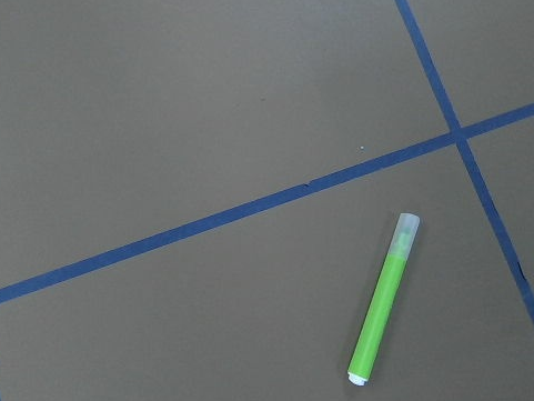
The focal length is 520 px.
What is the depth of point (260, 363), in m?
0.39
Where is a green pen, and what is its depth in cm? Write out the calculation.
Pixel: (407, 223)
Endpoints: (354, 384), (411, 213)
Size in pixels = sqrt((411 - 354)**2 + (384 - 213)**2) = 180 px
Actual size ~ 13.6 cm
Depth = focal length * actual size / size in pixels = 520 * 13.6 / 180 = 39.3 cm
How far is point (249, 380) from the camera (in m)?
0.38
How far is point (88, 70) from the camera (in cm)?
41.2
